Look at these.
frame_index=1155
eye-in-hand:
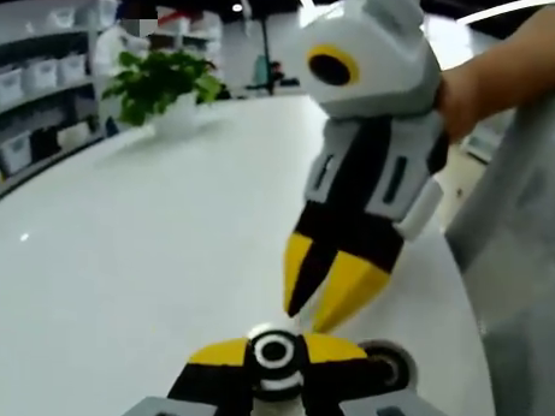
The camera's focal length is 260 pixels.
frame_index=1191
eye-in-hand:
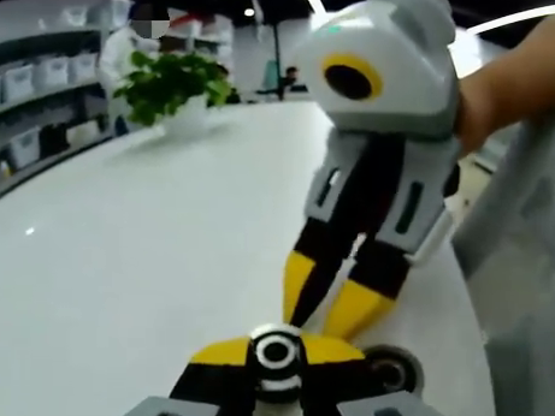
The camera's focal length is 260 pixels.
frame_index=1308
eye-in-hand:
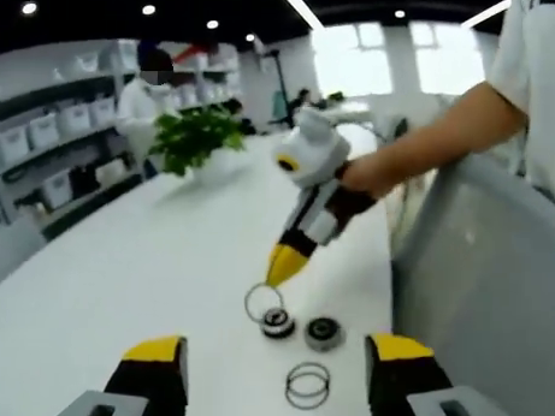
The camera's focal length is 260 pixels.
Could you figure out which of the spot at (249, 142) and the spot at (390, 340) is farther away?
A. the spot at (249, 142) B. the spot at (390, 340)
A.

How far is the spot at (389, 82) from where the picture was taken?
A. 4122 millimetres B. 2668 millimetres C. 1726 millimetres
A.

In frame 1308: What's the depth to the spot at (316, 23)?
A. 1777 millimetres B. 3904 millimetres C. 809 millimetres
B.

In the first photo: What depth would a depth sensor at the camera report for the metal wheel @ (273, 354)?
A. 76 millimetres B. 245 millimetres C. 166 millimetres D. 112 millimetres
D.

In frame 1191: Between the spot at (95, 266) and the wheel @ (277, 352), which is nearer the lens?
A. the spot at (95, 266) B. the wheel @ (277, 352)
B.

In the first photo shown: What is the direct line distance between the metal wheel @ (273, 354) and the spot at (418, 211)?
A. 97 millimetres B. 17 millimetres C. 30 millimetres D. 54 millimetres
A.

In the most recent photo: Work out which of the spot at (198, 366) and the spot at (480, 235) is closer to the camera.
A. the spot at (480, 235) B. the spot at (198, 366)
A.

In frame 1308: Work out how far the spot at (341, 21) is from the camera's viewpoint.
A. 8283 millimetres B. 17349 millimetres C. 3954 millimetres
C.

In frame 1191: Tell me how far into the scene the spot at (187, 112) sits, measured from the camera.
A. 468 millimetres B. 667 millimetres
B.

